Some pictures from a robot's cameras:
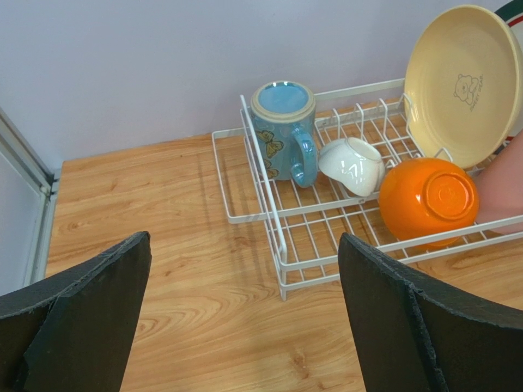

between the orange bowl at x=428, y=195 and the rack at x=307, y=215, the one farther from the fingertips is the rack.
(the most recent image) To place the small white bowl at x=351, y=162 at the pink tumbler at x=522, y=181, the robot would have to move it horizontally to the right in the image.
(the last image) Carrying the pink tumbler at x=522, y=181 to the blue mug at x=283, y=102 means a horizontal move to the left in the frame.
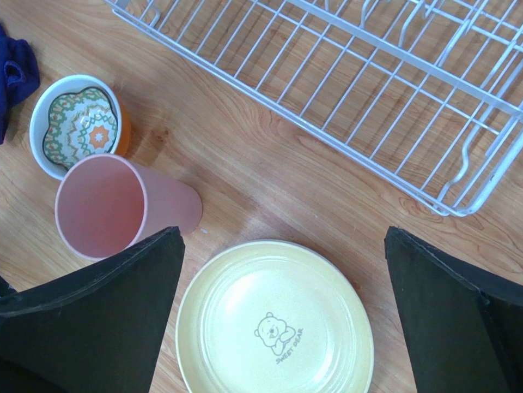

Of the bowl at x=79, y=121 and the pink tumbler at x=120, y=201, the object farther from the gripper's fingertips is the bowl.
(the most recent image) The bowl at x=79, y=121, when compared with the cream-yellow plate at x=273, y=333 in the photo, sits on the left.
